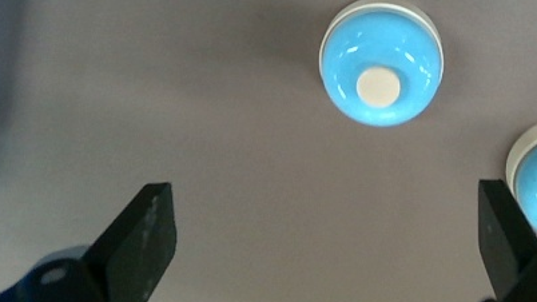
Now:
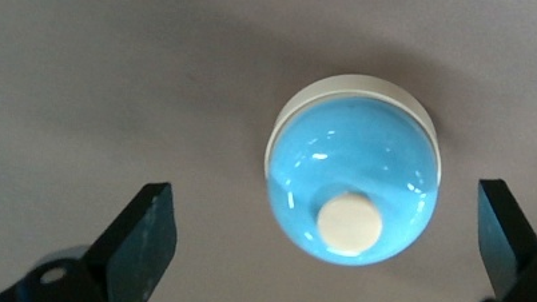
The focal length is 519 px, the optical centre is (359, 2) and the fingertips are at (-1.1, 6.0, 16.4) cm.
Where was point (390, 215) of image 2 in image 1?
[407, 81]
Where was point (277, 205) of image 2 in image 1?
[329, 85]
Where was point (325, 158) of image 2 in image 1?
[358, 48]
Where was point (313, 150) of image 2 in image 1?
[349, 44]
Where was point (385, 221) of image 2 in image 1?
[404, 85]
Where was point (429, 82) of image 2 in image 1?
[434, 5]
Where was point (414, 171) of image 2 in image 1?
[422, 57]
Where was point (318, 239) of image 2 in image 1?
[357, 97]
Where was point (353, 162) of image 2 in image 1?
[377, 48]
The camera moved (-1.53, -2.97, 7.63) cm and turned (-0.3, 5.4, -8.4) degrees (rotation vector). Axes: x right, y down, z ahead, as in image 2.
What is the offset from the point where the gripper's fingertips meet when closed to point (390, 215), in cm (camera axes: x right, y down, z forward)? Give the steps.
In image 1: (407, 81)
Lens distortion: small
With the camera's turn undone = (407, 81) rotated by (0.3, -5.4, 8.4) degrees = (346, 81)
Shift in y = 81 - 215 = -134 px
Pixels from centre = 81 - 2 = 79 px
Depth = (focal length · move down - pixels from centre · move ahead) / shift = (519 · (-2.97) - 79 · 7.63) / (-134) = (-1541.43 - 602.77) / (-134) = -2144.2 / (-134) = 16.0 cm
Right of the camera = (x - centre x) · depth / focal length = (390 - 359) · 16.0 / 519 = 1.0 cm
Down from the camera = (y - centre y) · depth / focal length = (215 - 2) · 16.0 / 519 = 6.6 cm
Offset = (right, down, depth) - fingertips = (1.0, 6.6, 16.0) - (-1.1, 6.0, 16.4) = (2.1, 0.6, -0.4) cm
If I closed now, would that point be between the fingertips? maybe
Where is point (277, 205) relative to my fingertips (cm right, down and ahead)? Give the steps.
In image 1: (329, 85)
Lens distortion: small
With the camera's turn undone = (329, 85) rotated by (0.3, -5.4, 8.4) degrees = (268, 74)
Shift in y = 74 - 205 = -131 px
Pixels from centre = 74 - 2 = 72 px
Depth = (focal length · move down - pixels from centre · move ahead) / shift = (519 · (-2.97) - 72 · 7.63) / (-131) = (-1541.43 - 549.36) / (-131) = -2090.79 / (-131) = 16.0 cm
Right of the camera = (x - centre x) · depth / focal length = (277 - 359) · 16.0 / 519 = -2.5 cm
Down from the camera = (y - centre y) · depth / focal length = (205 - 2) · 16.0 / 519 = 6.3 cm
Offset = (right, down, depth) - fingertips = (-2.5, 6.3, 16.0) - (-1.1, 6.0, 16.4) = (-1.4, 0.3, -0.4) cm
If I closed now, would that point be between the fingertips? yes
